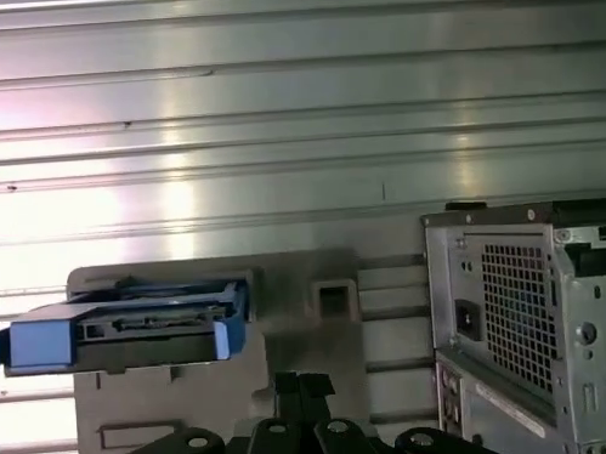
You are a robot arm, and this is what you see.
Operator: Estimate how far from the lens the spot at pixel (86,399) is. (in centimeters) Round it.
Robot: 35
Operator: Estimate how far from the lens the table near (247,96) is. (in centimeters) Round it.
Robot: 37
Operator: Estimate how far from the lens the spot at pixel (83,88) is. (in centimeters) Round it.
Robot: 36
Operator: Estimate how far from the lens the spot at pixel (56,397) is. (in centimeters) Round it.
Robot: 36
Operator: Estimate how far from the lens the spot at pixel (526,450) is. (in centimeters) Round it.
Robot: 25
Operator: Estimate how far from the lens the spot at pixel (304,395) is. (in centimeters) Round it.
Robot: 14
